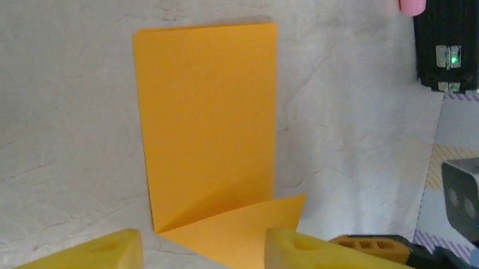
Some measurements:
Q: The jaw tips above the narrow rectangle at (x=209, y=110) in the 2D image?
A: No
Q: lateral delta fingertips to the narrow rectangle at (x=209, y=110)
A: Right 0.5 centimetres
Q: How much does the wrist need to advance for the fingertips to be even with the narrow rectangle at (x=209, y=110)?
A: Roughly 9.9 centimetres
